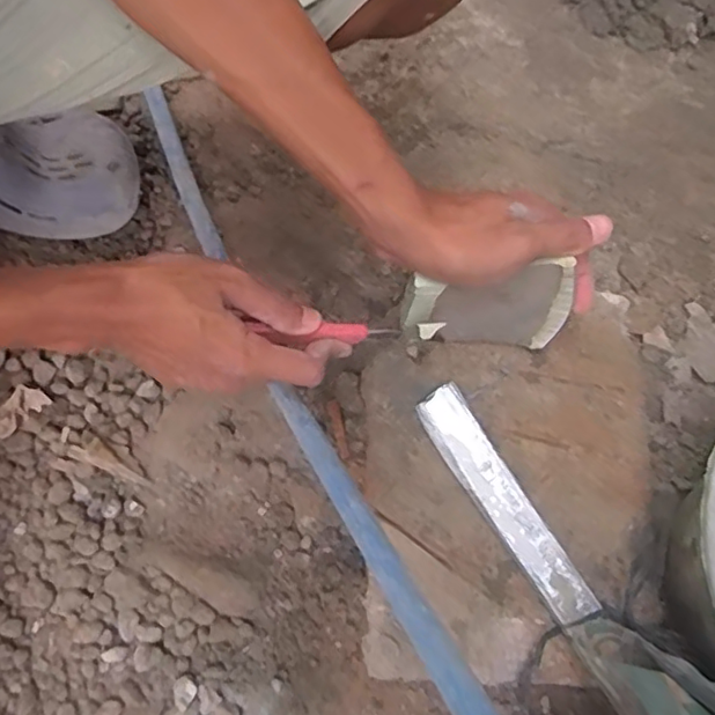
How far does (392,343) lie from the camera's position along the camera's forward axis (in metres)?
0.48

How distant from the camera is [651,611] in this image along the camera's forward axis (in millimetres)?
452

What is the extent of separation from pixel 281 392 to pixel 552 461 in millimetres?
198

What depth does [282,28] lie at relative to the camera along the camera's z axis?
324mm

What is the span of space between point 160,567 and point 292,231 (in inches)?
11.82

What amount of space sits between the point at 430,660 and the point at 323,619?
224 mm

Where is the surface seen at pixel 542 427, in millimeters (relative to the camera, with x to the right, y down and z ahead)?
(132, 50, 476)

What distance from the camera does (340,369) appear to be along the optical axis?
0.54m

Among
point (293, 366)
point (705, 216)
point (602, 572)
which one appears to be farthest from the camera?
point (705, 216)

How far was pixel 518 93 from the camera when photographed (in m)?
0.64

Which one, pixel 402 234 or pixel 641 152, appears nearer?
pixel 402 234

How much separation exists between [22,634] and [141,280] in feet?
1.08

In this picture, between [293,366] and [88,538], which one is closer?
[293,366]

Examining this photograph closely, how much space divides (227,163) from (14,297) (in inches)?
12.91

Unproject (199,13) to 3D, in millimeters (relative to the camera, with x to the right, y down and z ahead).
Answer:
(-75, -163, 315)

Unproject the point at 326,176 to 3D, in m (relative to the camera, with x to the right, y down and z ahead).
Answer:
(-0.017, -0.101, 0.371)

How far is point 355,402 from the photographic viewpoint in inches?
21.13

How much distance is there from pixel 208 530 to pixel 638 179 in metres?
0.49

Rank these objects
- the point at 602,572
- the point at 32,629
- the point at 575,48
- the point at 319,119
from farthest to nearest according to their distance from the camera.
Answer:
the point at 575,48, the point at 32,629, the point at 602,572, the point at 319,119

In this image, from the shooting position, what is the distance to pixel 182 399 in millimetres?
559

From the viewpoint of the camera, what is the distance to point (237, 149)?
632 millimetres

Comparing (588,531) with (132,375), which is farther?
(132,375)

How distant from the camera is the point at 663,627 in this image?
0.45m
